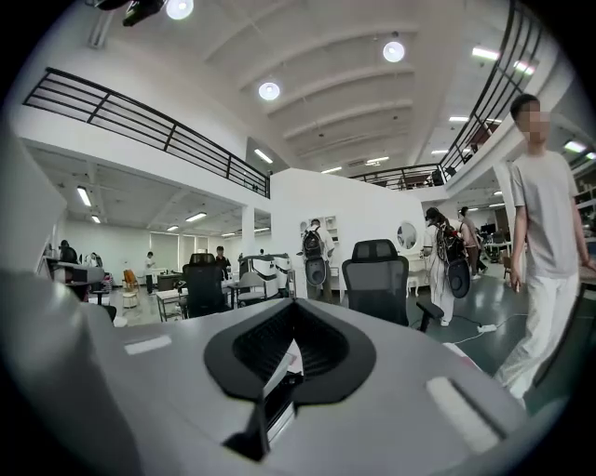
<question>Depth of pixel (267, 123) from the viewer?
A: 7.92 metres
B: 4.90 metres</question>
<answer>B</answer>
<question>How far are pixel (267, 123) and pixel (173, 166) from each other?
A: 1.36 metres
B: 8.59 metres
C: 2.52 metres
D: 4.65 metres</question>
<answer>D</answer>
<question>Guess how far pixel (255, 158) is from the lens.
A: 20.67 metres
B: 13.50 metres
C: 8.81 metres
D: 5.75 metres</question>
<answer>D</answer>
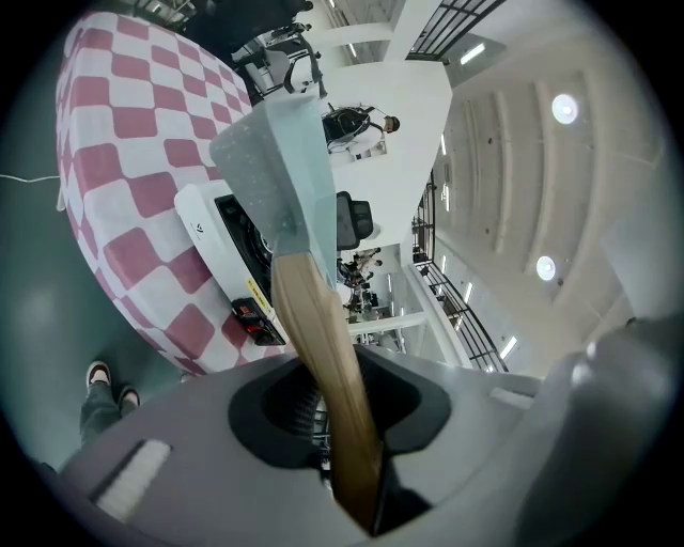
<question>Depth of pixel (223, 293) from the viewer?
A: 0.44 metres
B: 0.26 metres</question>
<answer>B</answer>
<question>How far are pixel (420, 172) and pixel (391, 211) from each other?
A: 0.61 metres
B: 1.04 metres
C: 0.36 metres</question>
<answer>B</answer>
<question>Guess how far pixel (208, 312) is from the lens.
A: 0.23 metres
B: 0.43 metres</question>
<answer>A</answer>
